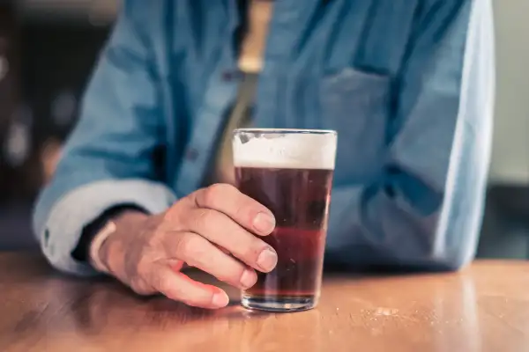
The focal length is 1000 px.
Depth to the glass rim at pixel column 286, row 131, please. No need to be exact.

Judging by eye, the glass rim at pixel column 286, row 131 is 767 mm from the camera.

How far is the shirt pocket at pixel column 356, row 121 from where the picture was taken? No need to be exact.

From the lens, the shirt pocket at pixel column 356, row 121 is about 1146 mm away.

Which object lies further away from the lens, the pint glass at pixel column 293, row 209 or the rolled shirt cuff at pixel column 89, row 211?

Of the pint glass at pixel column 293, row 209 and the rolled shirt cuff at pixel column 89, row 211, the more distant from the viewpoint is the rolled shirt cuff.

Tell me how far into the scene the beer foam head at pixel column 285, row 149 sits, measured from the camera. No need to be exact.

Measured from the camera, the beer foam head at pixel column 285, row 149 is 768 mm away.

